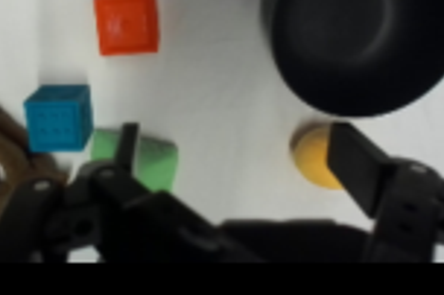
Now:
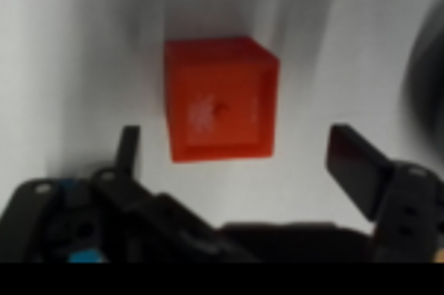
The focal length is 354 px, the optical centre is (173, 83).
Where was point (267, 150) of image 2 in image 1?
[154, 48]
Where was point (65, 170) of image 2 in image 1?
[49, 79]
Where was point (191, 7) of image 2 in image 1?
out of view
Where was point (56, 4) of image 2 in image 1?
out of view
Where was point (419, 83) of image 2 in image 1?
[268, 17]
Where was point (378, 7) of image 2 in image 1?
out of view
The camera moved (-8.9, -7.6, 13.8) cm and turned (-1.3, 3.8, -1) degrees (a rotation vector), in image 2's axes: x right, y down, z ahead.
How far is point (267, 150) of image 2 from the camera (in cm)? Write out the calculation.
In image 1: (154, 48)
Lens distortion: small
Corrected for the turn = (154, 48) rotated by (1.3, -3.8, 1) degrees = (131, 39)
Shift in x = 131 - 267 = -136 px
Pixels from centre = 131 - 173 = -42 px
Depth = (focal length · move right - pixels from centre · move ahead) / shift = (354 · (-8.9) - (-42) · 13.8) / (-136) = (-3150.6 - (-579.6)) / (-136) = -2571 / (-136) = 18.9 cm
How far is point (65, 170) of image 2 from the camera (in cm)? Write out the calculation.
In image 1: (49, 79)
Lens distortion: small
Corrected for the turn = (49, 79) rotated by (1.3, -3.8, 1) degrees = (22, 68)
Shift in y = 68 - 170 = -102 px
Pixels from centre = 68 - 83 = -15 px
Depth = (focal length · move down - pixels from centre · move ahead) / shift = (354 · (-7.6) - (-15) · 13.8) / (-102) = (-2690.4 - (-207)) / (-102) = -2483.4 / (-102) = 24.3 cm
